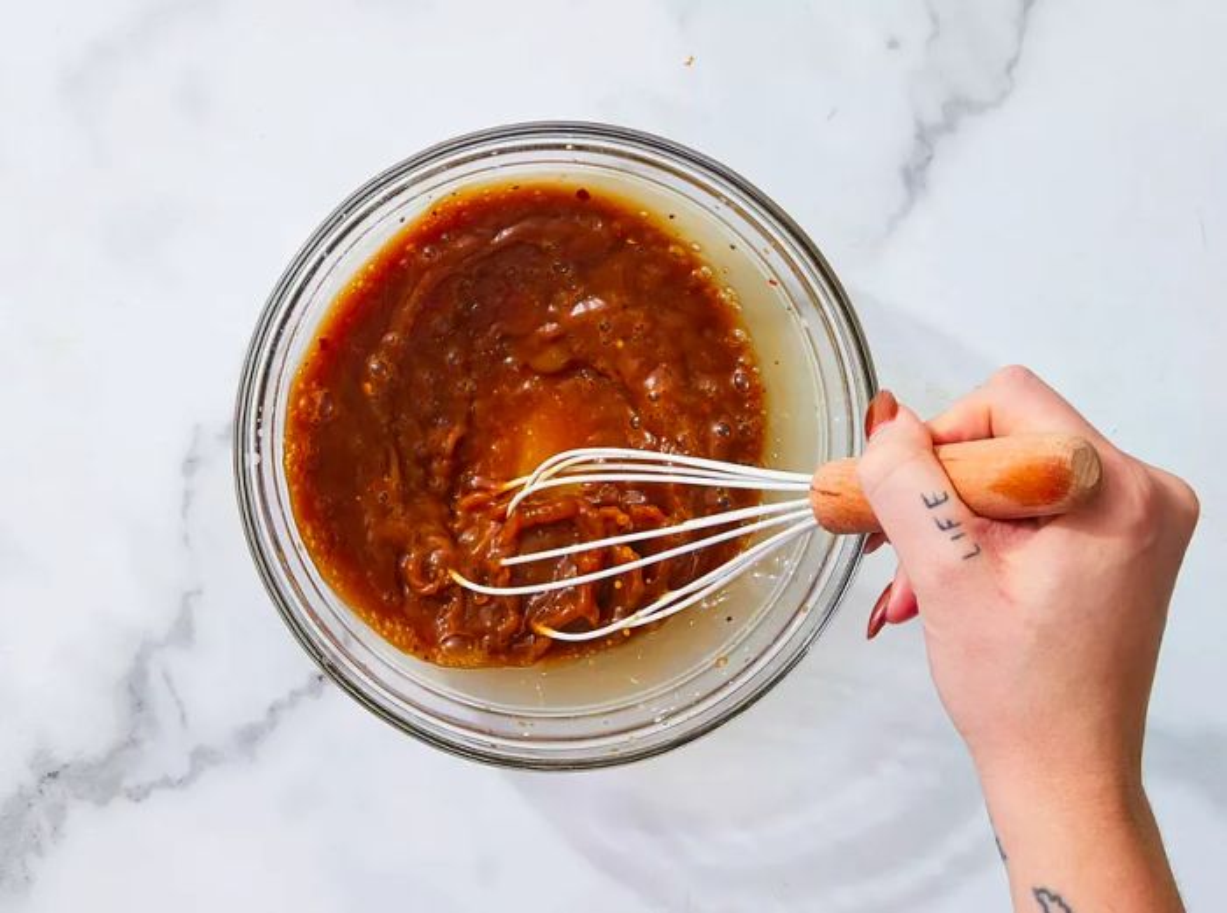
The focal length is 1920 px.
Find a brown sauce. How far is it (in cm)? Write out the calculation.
Location: (503, 402)
Opposite edges: (346, 601), (675, 237)
Size in the image = sqrt((675 - 346)^2 + (601 - 237)^2) = 491 px
True size ≈ 16.8 cm
Depth = focal length * true size / size in the image = 1920 * 16.8 / 491 = 65.7 cm
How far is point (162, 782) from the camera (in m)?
0.684
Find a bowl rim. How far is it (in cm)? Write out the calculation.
Location: (311, 263)
Opposite edges: (432, 742), (595, 121)
Size in the image = sqrt((595 - 432)^2 + (742 - 121)^2) = 642 px
True size ≈ 21.4 cm
Depth = focal length * true size / size in the image = 1920 * 21.4 / 642 = 64.0 cm
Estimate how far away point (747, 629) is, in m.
0.667
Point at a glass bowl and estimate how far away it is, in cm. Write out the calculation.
Location: (687, 644)
Opposite edges: (514, 764), (645, 134)
Size in the image = sqrt((645 - 514)^2 + (764 - 134)^2) = 643 px
True size ≈ 22.1 cm
Depth = focal length * true size / size in the image = 1920 * 22.1 / 643 = 66.0 cm
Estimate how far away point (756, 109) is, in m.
0.684
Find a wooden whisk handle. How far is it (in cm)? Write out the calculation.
Location: (978, 481)
Opposite edges: (810, 498), (1098, 467)
Size in the image = sqrt((1098 - 810)^2 + (498 - 467)^2) = 290 px
True size ≈ 7.9 cm
Depth = focal length * true size / size in the image = 1920 * 7.9 / 290 = 52.3 cm
